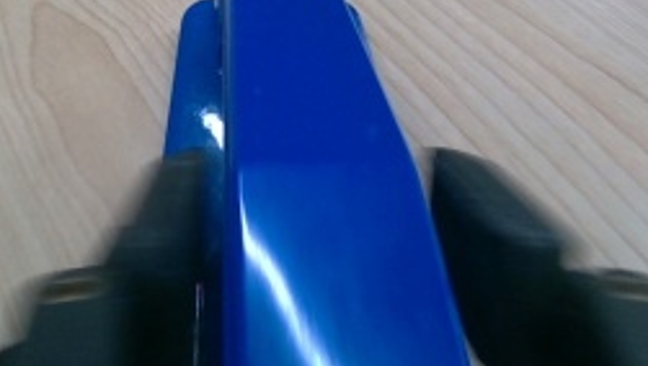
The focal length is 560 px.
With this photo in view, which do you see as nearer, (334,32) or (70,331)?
(70,331)

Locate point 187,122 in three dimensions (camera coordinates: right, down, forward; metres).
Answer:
(-0.030, -0.013, 0.120)

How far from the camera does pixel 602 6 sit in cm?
18.1

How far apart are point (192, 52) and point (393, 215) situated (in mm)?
84

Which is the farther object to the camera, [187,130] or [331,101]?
[187,130]

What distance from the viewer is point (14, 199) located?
12.2cm

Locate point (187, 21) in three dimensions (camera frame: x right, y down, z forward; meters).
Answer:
(-0.036, -0.043, 0.145)

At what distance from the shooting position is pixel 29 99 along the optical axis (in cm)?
13.7

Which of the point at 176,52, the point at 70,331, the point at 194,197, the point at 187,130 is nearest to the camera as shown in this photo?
the point at 70,331

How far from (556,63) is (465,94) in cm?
3.1

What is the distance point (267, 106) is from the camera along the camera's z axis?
0.082 meters

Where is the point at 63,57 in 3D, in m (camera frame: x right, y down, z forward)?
(-0.071, -0.034, 0.146)

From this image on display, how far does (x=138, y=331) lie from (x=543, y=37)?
0.150m

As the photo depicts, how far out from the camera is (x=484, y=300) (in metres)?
0.074

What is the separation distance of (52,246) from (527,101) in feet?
0.410

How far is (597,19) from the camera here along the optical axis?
0.178 meters

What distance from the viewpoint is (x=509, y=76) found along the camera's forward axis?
0.160m

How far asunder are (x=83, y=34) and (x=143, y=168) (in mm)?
51

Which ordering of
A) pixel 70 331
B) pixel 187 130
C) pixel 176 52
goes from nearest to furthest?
pixel 70 331 → pixel 187 130 → pixel 176 52

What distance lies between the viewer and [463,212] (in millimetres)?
78

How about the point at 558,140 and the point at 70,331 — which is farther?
the point at 558,140

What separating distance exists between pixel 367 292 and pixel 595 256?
88mm

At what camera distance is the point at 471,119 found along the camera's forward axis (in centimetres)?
15.0
